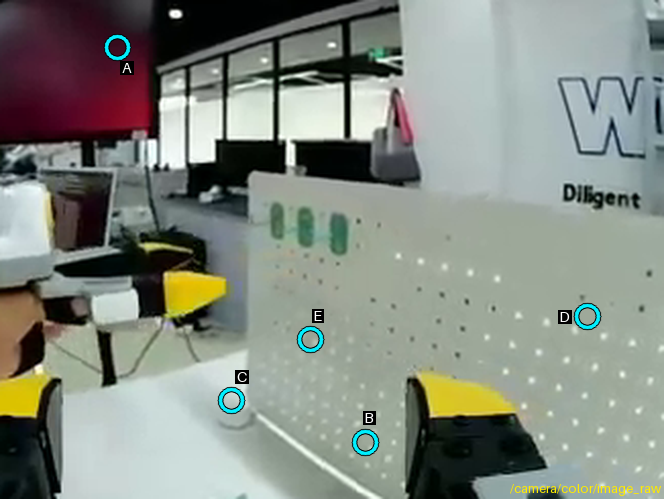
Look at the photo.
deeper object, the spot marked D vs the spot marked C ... The spot marked C
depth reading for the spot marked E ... 51.5 cm
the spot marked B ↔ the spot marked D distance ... 29.1 cm
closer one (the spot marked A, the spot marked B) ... The spot marked B
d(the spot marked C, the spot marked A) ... 62.4 cm
